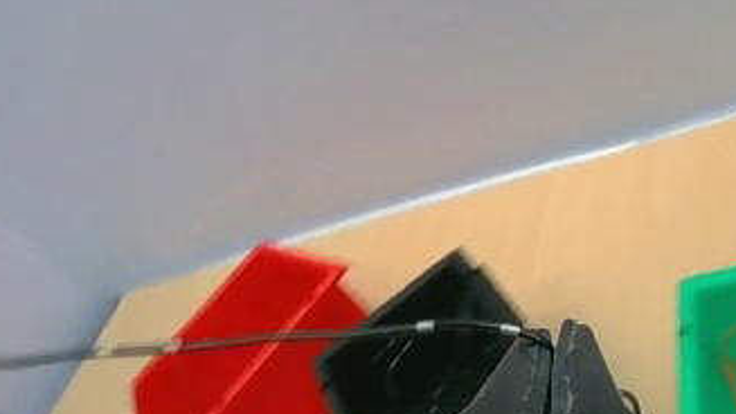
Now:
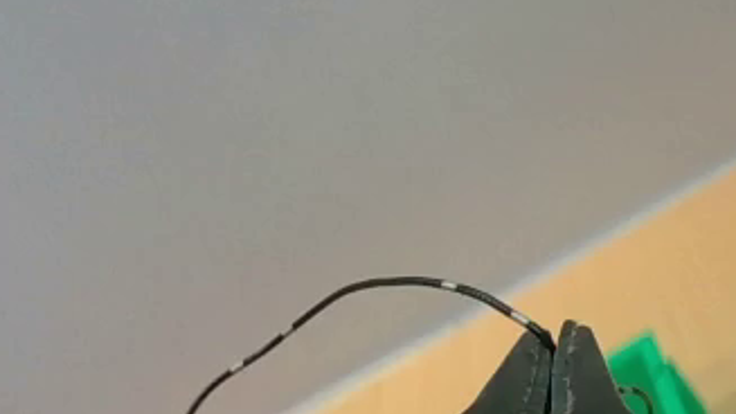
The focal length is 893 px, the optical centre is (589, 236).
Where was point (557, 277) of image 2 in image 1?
out of view
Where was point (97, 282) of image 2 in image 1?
[273, 8]
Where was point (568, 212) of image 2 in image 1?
out of view
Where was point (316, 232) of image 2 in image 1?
[515, 2]
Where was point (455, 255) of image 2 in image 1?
[663, 60]
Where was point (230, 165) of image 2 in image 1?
out of view
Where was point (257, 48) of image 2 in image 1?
out of view
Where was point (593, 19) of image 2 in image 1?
out of view
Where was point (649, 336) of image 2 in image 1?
out of view
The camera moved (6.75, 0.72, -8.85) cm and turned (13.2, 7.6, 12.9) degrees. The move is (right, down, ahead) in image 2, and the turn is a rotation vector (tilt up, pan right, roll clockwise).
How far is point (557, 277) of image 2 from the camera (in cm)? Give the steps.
In image 1: out of view, so can't triangulate
Depth ≈ 77.1 cm
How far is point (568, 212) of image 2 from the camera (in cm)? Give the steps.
In image 1: out of view, so can't triangulate
Depth ≈ 74.4 cm
